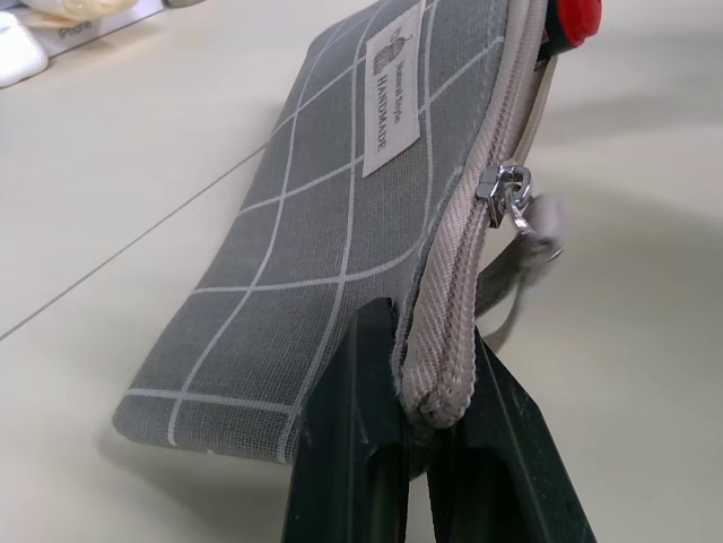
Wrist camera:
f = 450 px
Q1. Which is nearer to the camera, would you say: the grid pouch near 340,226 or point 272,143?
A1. the grid pouch near 340,226

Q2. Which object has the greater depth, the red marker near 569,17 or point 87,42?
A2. point 87,42

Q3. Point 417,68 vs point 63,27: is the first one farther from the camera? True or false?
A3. false

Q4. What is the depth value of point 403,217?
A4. ~11 cm

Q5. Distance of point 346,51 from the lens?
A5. ~18 cm

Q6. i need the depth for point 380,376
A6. ~6 cm

